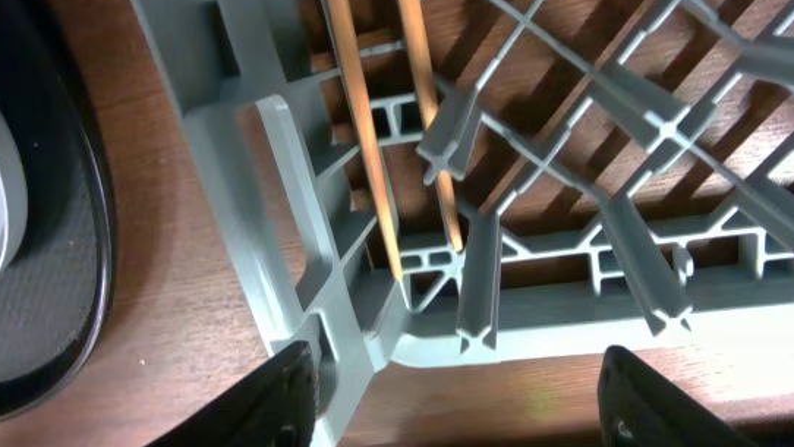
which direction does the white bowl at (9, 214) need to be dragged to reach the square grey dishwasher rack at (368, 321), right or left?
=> right
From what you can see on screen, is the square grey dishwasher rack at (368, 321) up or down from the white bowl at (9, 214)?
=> down
